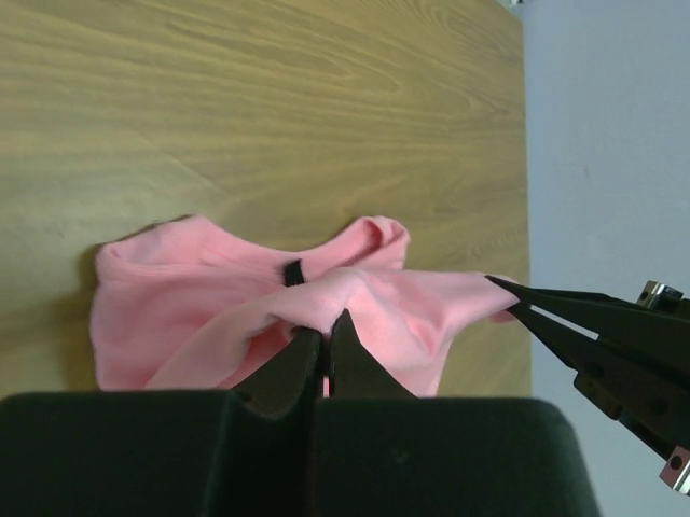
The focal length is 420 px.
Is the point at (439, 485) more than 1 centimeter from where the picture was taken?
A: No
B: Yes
B

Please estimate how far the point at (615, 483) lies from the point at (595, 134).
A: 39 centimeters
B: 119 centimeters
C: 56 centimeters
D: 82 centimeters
C

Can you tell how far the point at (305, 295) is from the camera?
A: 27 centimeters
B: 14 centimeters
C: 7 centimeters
B

